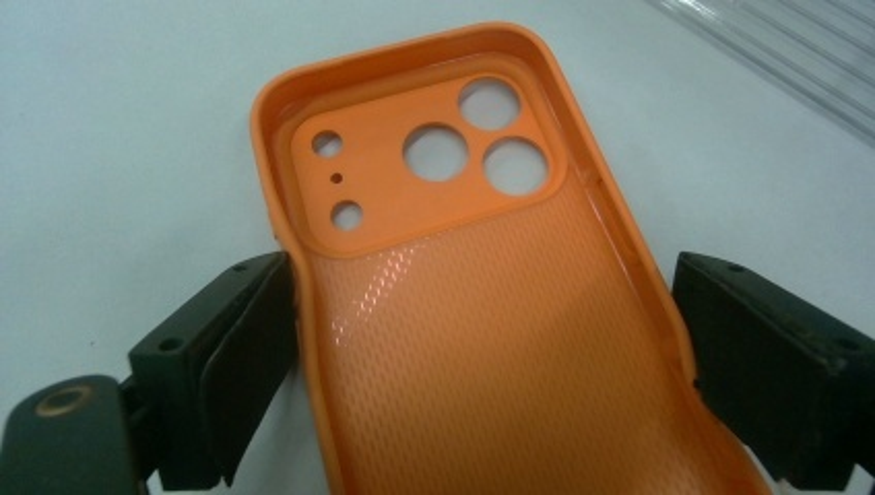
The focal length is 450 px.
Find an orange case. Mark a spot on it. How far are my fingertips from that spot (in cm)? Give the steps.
Where the fingertips would meet: pixel (476, 277), depth: about 11.4 cm
Orange case: pixel (496, 353), depth: about 8.9 cm
Ahead = object depth - fingertip depth = 8.9 - 11.4 = -2.5 cm
Right of the fingertips: about 0.2 cm
Down from the fingertips: about 1.4 cm
Straight-line distance = sqrt(ahead^2 + right^2 + down^2) = sqrt((-2.5)^2 + 0.2^2 + 1.4^2) = 2.9 cm
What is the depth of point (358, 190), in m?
0.101
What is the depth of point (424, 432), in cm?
8.4
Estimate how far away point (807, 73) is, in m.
0.129
